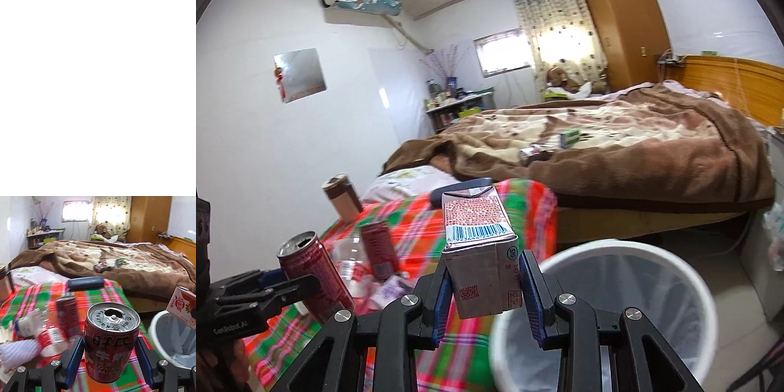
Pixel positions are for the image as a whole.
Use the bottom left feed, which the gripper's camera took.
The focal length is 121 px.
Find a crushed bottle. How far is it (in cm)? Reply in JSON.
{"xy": [49, 335], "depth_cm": 19.3}
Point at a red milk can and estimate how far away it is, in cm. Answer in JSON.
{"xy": [111, 343], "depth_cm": 9.3}
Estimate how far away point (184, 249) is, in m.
1.39
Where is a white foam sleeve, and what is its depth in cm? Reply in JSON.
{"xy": [19, 349], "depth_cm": 15.7}
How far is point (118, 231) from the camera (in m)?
2.31
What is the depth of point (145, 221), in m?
1.64
